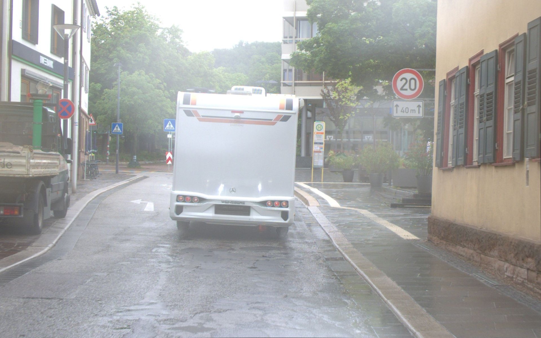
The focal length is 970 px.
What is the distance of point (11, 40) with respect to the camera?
30.2 m

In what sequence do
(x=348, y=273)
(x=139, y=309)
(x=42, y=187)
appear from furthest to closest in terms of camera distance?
(x=42, y=187)
(x=348, y=273)
(x=139, y=309)

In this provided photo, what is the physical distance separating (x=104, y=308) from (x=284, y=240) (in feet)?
26.6

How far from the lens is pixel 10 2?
30.2 m

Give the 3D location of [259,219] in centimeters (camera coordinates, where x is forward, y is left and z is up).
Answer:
(1703, 16, -94)

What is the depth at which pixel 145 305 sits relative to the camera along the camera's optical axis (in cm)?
945

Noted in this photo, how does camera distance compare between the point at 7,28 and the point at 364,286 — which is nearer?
the point at 364,286

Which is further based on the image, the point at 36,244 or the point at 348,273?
the point at 36,244

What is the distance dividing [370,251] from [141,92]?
155 ft

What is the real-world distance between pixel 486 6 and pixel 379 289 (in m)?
5.07

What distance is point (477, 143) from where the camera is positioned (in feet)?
48.1

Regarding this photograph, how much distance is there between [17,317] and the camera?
881cm

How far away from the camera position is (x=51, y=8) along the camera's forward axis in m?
34.3

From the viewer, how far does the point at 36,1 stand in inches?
1322

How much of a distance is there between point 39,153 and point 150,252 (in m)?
2.33

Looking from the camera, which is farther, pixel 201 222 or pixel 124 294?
pixel 201 222

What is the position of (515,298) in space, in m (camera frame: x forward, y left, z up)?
(10.38, -2.65, -1.42)

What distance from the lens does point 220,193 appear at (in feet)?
56.1

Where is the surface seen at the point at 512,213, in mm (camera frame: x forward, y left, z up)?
(12157, -3064, -593)

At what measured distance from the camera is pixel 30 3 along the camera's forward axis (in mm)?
31900

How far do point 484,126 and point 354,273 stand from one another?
3271 mm

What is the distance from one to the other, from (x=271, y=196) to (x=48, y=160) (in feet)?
12.8

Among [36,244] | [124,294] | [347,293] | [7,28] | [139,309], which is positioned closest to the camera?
[139,309]
